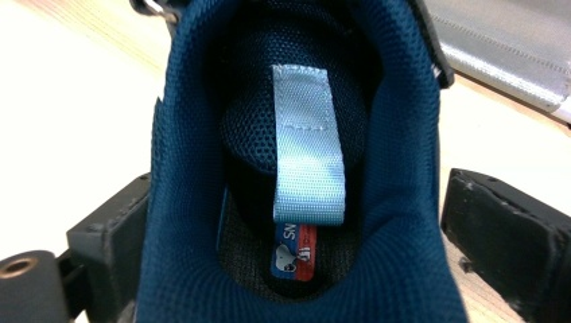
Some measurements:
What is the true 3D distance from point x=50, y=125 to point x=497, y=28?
Around 0.269 m.
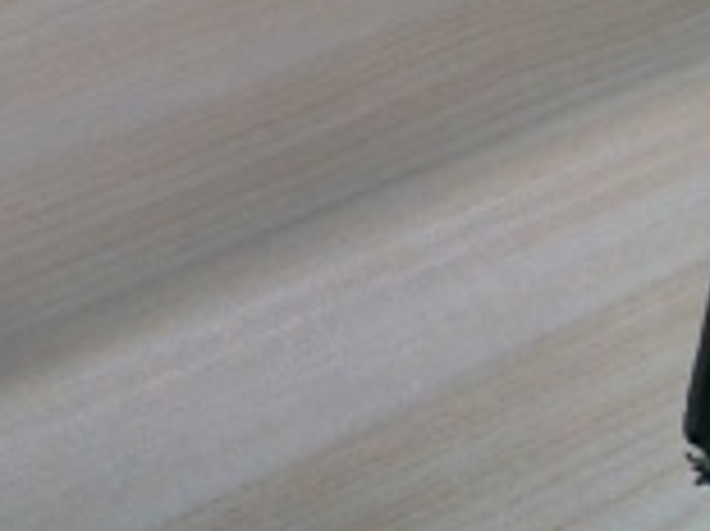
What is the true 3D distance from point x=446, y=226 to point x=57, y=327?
Around 0.062 m.
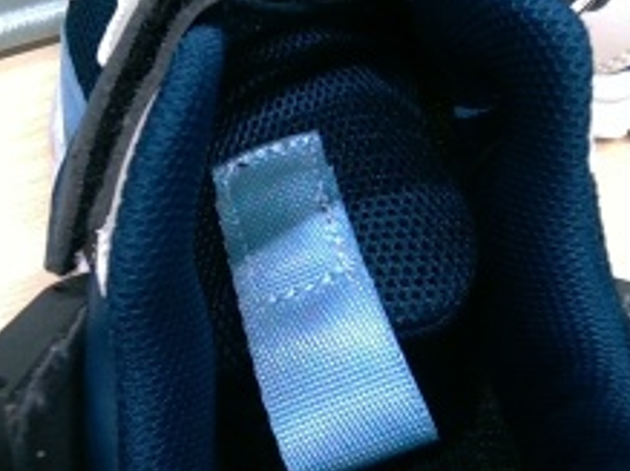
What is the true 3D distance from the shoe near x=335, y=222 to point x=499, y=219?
Around 0.020 m.
